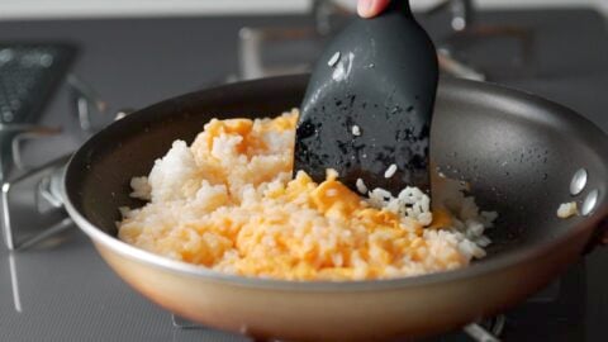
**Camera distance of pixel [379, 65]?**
68.9 cm

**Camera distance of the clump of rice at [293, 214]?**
65.4 cm

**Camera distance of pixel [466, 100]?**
75.4 cm

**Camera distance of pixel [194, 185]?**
70.4 cm

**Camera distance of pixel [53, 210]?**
80.7 cm

